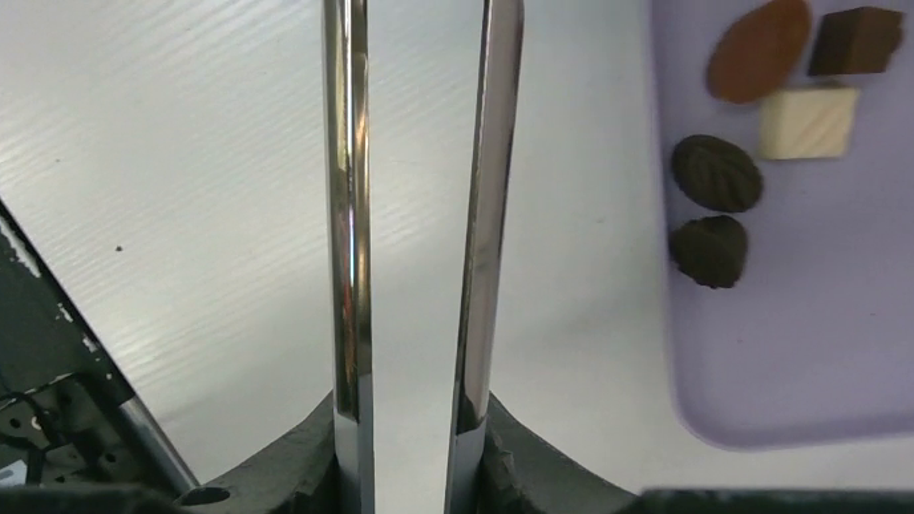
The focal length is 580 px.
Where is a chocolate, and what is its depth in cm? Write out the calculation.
Position in the image: (718, 175)
Edge pixels: (672, 152), (760, 196)
Apparent size = √((760 - 672)² + (196 - 152)²) = 98 px
Actual size ≈ 3.6 cm
Depth = focal length · actual size / apparent size = 580 · 3.6 / 98 = 21.3 cm
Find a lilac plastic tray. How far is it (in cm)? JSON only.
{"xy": [826, 352], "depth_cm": 24.6}
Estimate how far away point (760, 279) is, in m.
0.239
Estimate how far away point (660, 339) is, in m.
0.257
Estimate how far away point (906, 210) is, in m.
0.222
